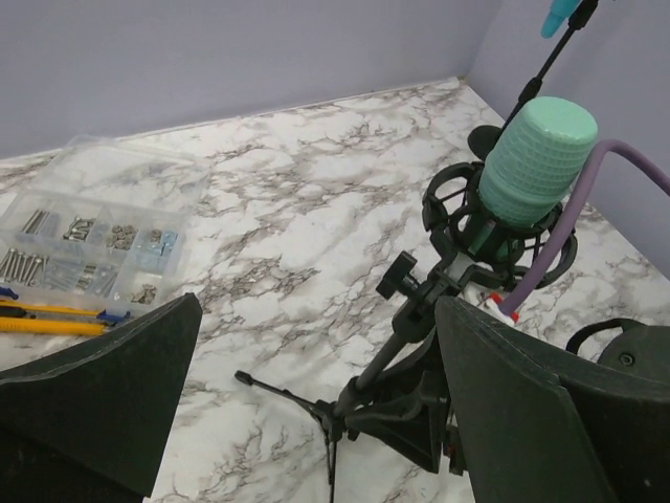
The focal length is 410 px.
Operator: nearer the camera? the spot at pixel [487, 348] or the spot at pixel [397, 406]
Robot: The spot at pixel [487, 348]
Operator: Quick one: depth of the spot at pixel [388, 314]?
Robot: 21.5 in
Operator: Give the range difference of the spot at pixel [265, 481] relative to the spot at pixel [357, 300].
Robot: -5.5 in
